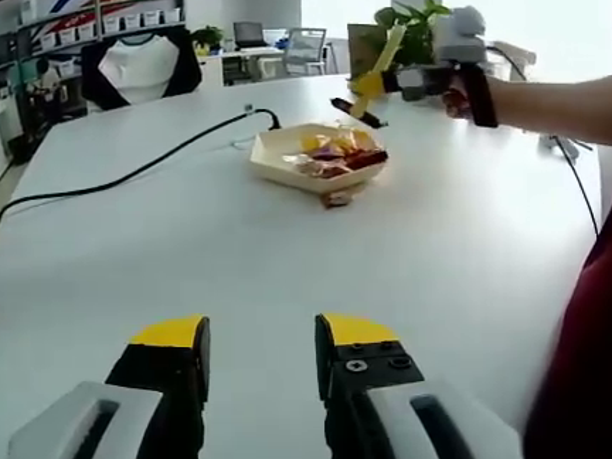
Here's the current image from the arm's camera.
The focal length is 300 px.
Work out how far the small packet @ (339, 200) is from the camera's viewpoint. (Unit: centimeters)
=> 37.0 cm
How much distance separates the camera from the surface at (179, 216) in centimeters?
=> 33.9 cm
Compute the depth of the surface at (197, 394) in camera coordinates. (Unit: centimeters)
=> 7.4 cm
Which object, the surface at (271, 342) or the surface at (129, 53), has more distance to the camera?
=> The surface at (129, 53)
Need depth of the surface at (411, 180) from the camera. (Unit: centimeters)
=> 43.4 cm
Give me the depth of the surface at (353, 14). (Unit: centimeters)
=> 269.8 cm
